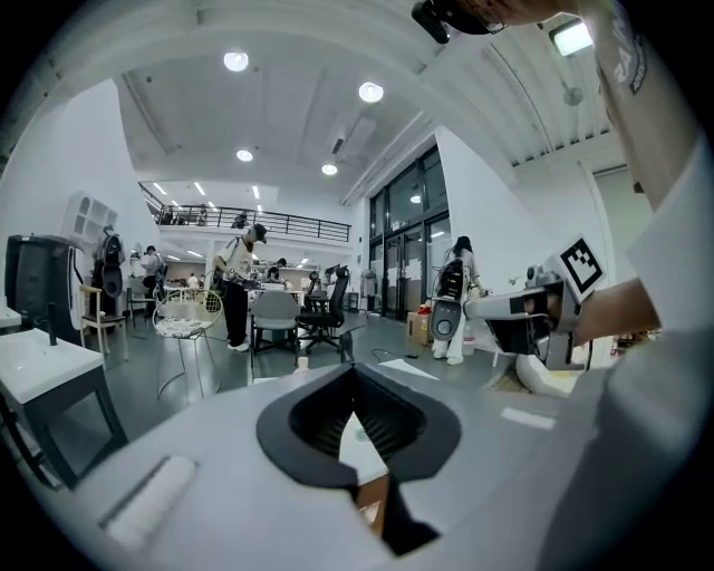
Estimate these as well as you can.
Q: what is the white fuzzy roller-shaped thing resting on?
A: the light grey tabletop
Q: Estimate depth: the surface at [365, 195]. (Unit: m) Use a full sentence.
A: As far as I can tell, the surface at [365, 195] is 5.8 metres from the camera.
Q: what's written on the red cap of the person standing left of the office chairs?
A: the cap isn't red, it's black or very dark, and no writing can be made out on it.
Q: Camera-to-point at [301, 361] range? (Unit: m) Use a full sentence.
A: Along the camera's viewing axis, the point at [301, 361] is 0.5 metres out.
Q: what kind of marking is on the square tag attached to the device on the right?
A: it has a black and white blocky pattern, like a fiducial marker.
